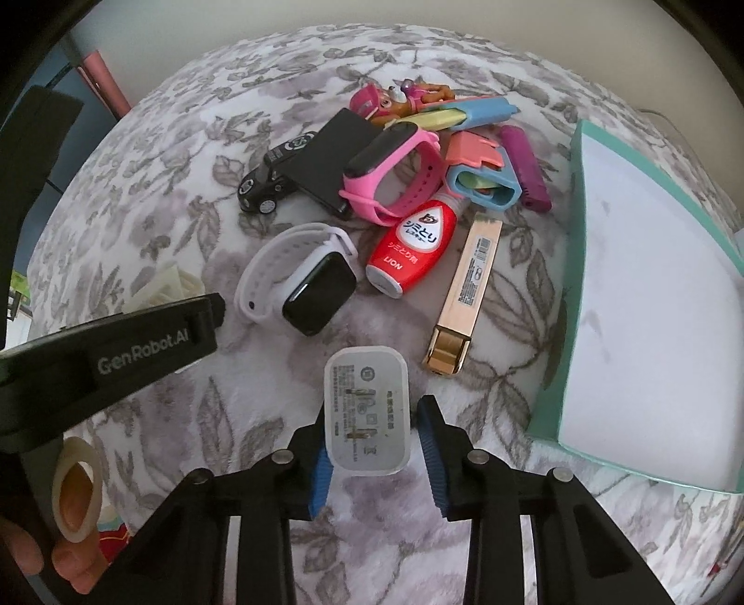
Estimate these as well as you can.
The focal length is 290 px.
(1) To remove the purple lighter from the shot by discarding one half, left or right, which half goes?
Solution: Right.
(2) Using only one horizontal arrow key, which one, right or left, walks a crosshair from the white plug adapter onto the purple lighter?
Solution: Right.
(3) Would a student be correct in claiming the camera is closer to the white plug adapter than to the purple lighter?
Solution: Yes.
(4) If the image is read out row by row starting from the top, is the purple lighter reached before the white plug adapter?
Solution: Yes.
